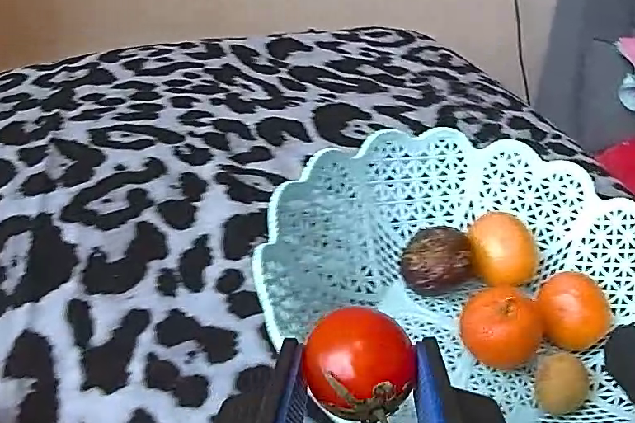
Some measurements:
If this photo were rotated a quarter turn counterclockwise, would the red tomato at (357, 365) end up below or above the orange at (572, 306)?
Below
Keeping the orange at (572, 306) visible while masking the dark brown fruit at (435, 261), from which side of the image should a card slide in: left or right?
Left
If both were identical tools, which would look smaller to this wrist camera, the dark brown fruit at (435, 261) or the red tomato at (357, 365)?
The dark brown fruit
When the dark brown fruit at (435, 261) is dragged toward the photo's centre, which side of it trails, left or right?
Right
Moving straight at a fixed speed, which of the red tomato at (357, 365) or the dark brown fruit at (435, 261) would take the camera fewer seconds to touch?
The red tomato
